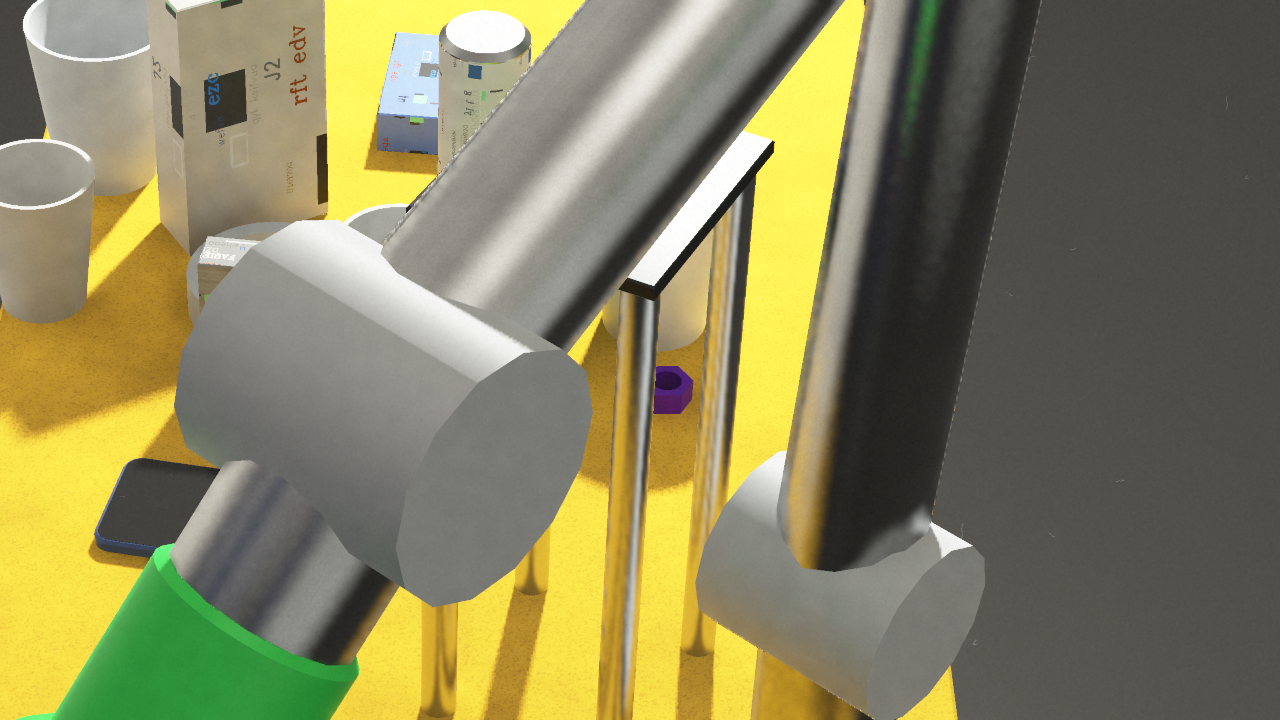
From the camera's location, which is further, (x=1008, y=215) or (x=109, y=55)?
(x=1008, y=215)

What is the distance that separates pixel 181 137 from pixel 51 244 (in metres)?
0.101

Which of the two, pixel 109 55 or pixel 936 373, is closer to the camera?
pixel 936 373

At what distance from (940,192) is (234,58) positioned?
66.9cm

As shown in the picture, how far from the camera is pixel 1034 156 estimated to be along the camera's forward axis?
10.788 ft

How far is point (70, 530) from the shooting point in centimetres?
158.4

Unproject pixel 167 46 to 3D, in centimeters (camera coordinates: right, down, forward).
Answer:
(-26.4, -17.5, 169.8)

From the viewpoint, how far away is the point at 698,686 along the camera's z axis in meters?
1.517

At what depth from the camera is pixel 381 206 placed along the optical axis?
5.377 feet

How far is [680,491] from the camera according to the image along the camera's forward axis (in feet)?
5.355

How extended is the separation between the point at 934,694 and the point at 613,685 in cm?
18.9

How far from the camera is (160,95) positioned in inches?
68.20

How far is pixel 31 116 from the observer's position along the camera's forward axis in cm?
325.4

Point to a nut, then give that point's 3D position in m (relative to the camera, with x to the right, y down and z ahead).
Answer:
(671, 390), at (0.017, 0.017, 1.678)

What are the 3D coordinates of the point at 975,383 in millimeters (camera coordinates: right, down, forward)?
(329, 23, 2975)

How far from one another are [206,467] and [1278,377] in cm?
163.7

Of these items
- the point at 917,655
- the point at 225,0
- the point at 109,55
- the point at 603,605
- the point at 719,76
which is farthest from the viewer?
the point at 109,55

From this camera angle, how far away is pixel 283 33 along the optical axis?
67.66 inches
